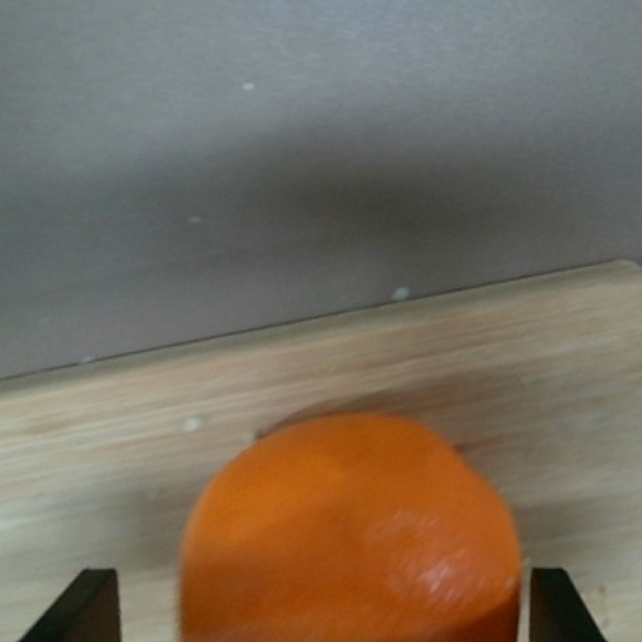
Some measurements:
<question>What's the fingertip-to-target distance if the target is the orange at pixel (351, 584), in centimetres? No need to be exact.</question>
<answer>4 centimetres.</answer>
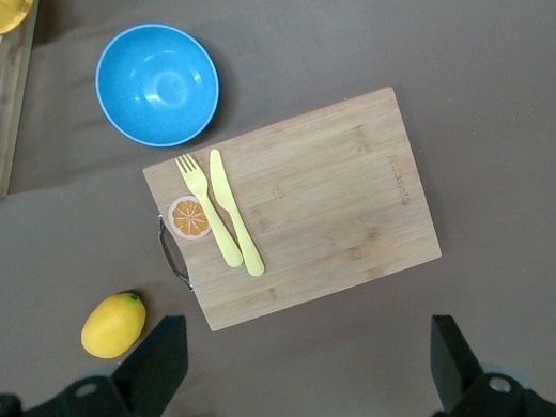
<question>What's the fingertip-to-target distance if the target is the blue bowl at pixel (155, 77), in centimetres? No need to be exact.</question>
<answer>42 centimetres.</answer>
